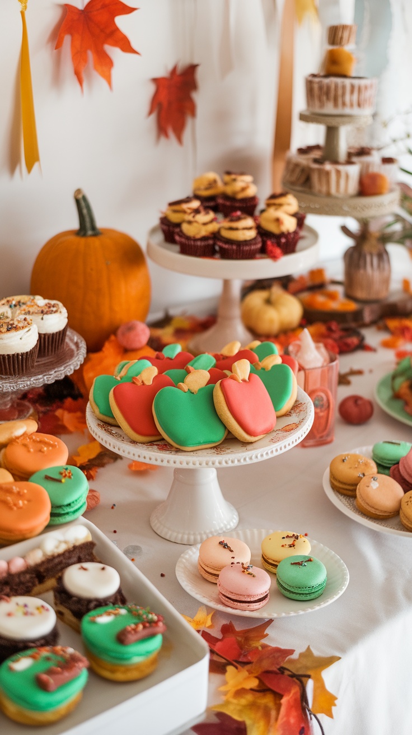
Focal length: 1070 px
width of the orange decorative gourd in scene - 18.5 centimetres.
distant one of the cookie with red icing at 244,403, the orange decorative gourd - The orange decorative gourd.
the cookie with red icing at 244,403 longest visible dimension - 7.6 centimetres.
the white scalloped plate at 276,596 distance to camera - 103.7 centimetres.
the white pedestal cake stand at 200,471 / the white scalloped plate at 276,596 distance - 15.6 centimetres.
